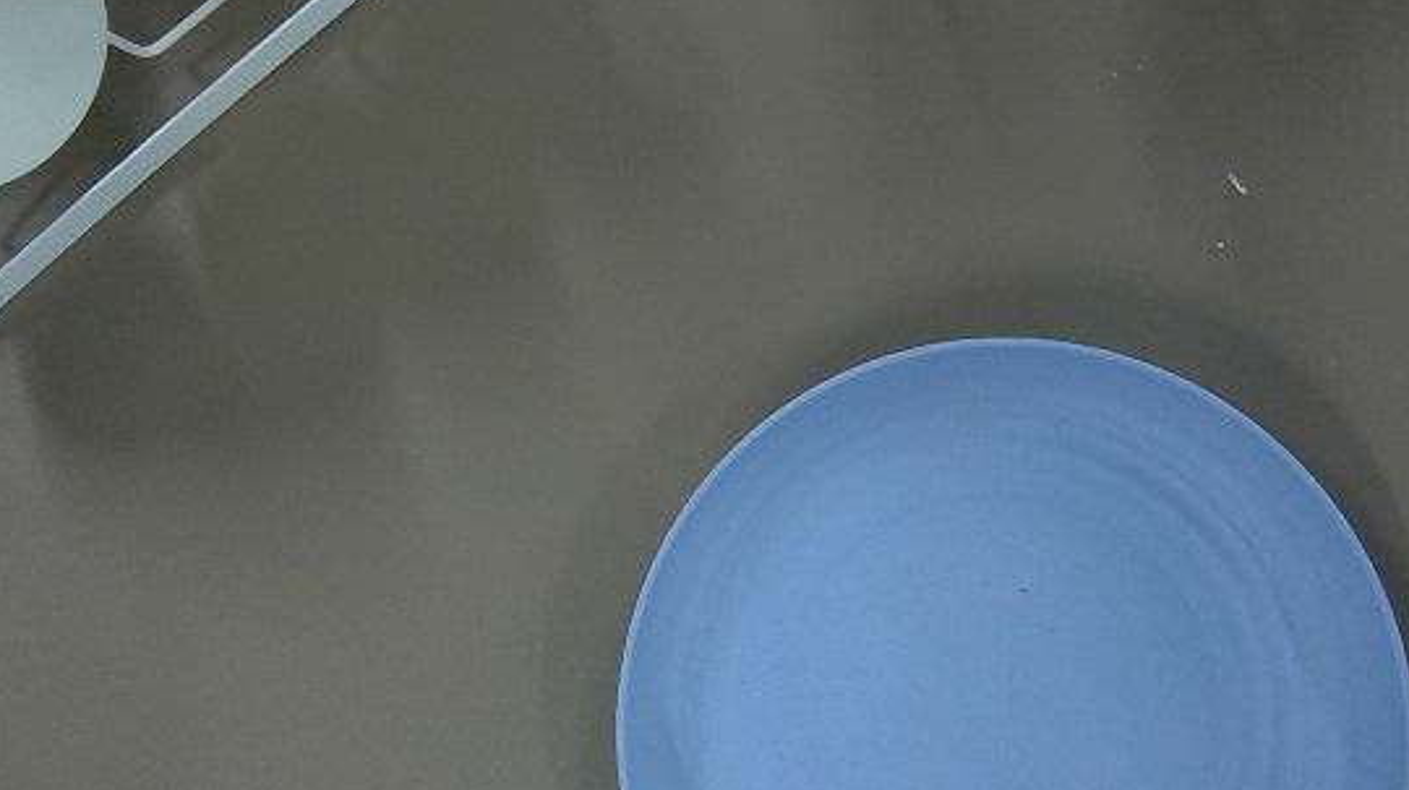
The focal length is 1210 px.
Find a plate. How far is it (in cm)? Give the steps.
Pixel: (1018, 705)
Edge pixels: (622, 675), (1407, 675)
Apparent size = 1407 - 622 = 785 px
Real size: about 22.8 cm
Depth = focal length * real size / apparent size = 1210 * 22.8 / 785 = 35.1 cm
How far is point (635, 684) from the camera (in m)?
0.360
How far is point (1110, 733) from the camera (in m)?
0.366
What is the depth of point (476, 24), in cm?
40.3
